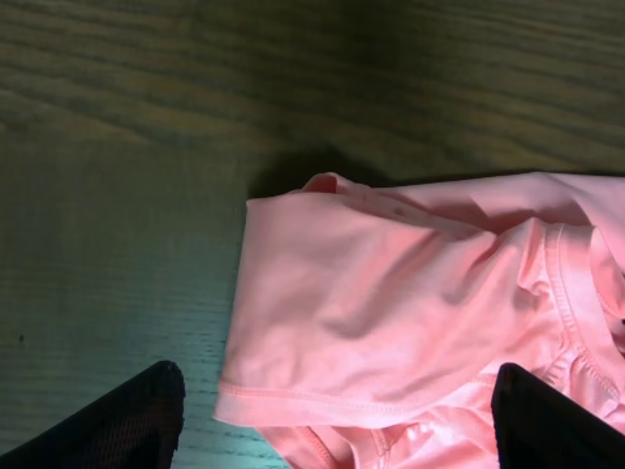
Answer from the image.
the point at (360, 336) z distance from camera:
0.196 m.
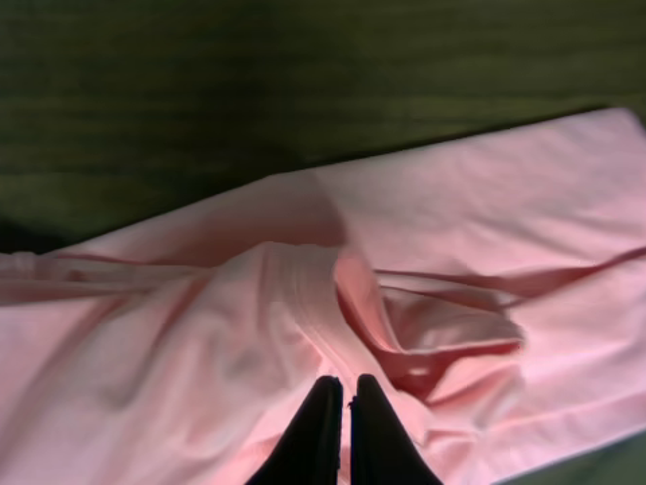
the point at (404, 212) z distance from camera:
0.215 m.
